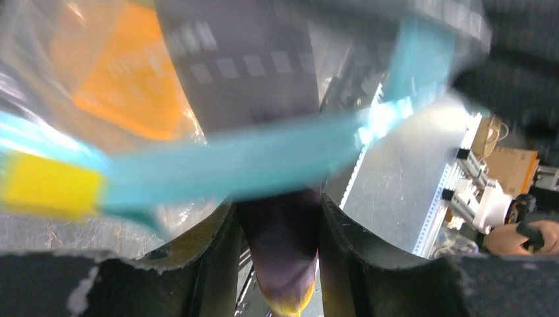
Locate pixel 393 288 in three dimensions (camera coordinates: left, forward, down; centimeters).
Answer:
(-1.8, 4.7, 2.1)

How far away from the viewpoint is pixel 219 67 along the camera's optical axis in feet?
0.289

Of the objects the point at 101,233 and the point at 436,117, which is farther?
the point at 436,117

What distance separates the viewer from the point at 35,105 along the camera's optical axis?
7.15 inches

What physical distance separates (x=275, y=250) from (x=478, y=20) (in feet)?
0.342

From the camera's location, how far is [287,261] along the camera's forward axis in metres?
0.128

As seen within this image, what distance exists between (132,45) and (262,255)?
0.175 m

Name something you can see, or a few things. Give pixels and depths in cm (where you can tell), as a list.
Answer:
- light-blue zipper (231, 161)
- orange pepper (132, 83): 21.4 cm
- purple eggplant (282, 241): 12.1 cm

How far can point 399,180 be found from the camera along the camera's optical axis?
558mm

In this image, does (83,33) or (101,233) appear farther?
(101,233)

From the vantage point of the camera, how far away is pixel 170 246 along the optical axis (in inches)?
3.06

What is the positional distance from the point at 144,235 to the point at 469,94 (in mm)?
275

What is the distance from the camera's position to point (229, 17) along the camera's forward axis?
8.1cm

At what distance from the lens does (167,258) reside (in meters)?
0.065

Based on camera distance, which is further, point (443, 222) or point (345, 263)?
point (443, 222)

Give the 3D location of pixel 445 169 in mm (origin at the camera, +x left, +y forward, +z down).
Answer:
(-402, 707, 25)

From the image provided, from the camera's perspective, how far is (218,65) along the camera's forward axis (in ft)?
0.288

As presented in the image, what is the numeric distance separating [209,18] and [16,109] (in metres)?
0.175
